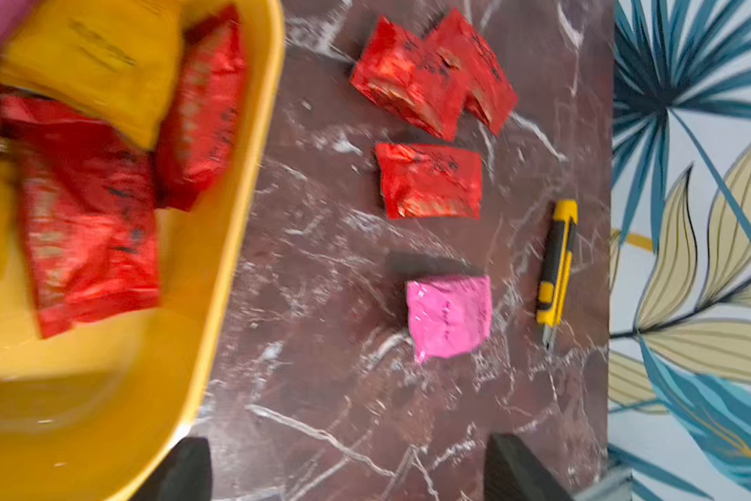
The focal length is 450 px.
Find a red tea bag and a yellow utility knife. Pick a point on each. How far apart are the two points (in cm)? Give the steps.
Red tea bag: pixel (431, 178), depth ≈ 35.0 cm
Yellow utility knife: pixel (556, 268), depth ≈ 48.2 cm
Gap across the image ≈ 18.0 cm
Depth gap = 48.2 - 35.0 = 13.2 cm
Straight-line distance = √(gap across the image² + depth gap²) = √(18.0² + 13.2²) = 22.3 cm
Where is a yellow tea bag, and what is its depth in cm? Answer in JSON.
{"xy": [94, 52], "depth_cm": 17.7}
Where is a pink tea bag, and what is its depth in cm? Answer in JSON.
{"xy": [449, 304], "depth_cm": 33.9}
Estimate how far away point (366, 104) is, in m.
0.345
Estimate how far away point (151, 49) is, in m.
0.197
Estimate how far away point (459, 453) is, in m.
0.398
